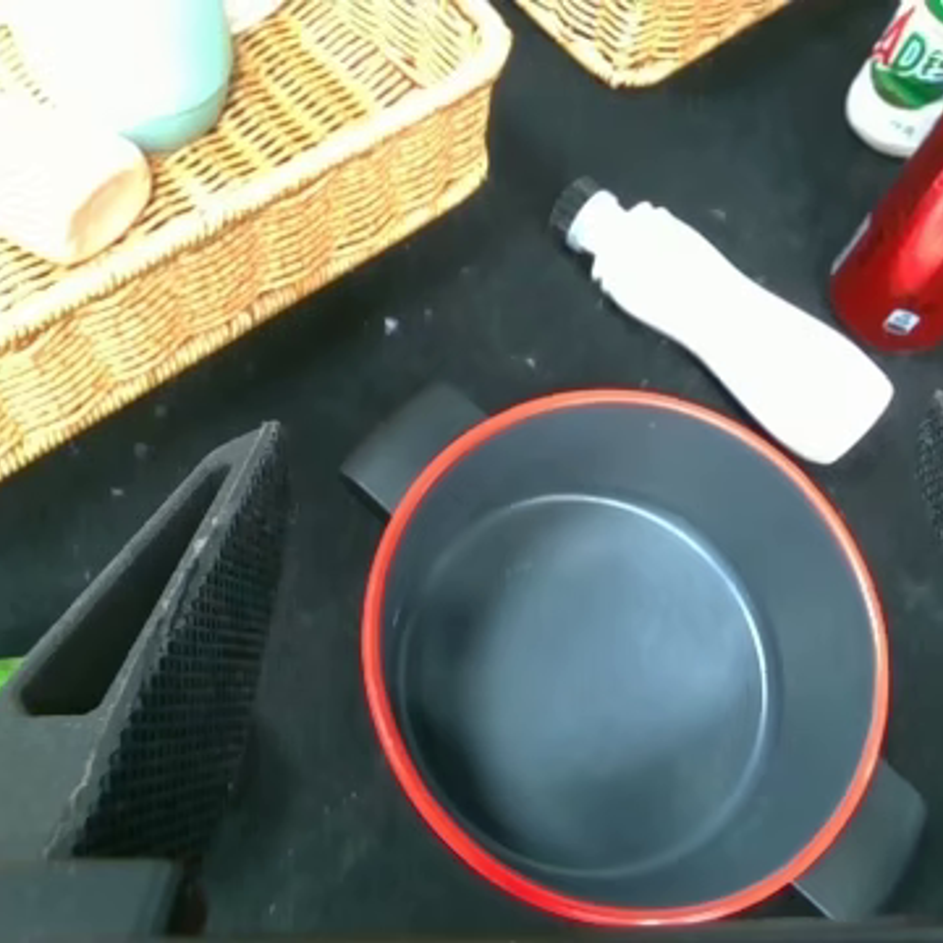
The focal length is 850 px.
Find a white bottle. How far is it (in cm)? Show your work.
Position in the image: (789, 365)
Opposite edges: (573, 186), (862, 432)
Apparent size = √((862 - 573)² + (432 - 186)²) = 380 px
True size ≈ 14.9 cm
Distance from the camera = focal length × true size / apparent size = 850 × 14.9 / 380 = 33.3 cm
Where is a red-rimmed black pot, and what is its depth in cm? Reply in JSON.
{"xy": [624, 669], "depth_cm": 29.3}
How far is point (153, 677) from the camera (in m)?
0.077
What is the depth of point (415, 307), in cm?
34.0
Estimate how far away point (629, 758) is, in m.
0.281
